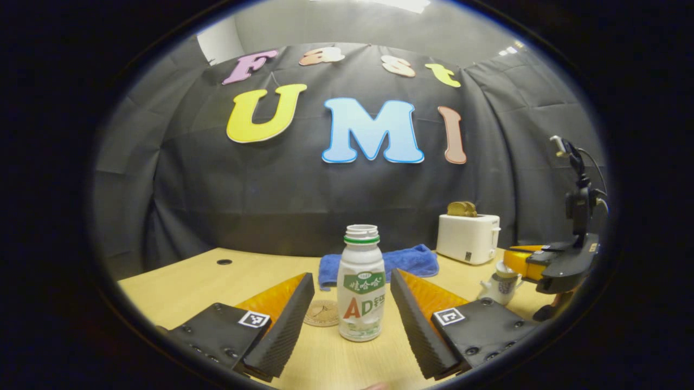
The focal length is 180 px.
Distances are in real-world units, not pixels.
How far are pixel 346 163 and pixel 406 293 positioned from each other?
20.96 inches

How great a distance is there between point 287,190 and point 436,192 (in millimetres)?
555

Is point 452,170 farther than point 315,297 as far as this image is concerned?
Yes

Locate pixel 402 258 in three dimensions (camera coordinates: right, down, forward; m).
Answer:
(0.148, 0.196, 0.460)

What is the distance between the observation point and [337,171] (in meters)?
0.585

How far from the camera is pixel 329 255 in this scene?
525 millimetres

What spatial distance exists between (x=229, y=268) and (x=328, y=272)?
334 mm

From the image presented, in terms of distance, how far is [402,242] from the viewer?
2.047 ft

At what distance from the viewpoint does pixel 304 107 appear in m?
0.576

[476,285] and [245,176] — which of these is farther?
[245,176]

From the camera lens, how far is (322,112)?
1.903 feet

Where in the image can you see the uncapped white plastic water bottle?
(360, 287)

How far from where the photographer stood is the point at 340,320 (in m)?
0.189

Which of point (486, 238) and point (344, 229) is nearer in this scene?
point (486, 238)

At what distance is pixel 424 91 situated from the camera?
24.64 inches

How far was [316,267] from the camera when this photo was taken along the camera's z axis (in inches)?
20.26

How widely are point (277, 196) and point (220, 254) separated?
1.235ft

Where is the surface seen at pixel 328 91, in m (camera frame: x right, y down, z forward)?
(-0.093, -0.497, 0.590)
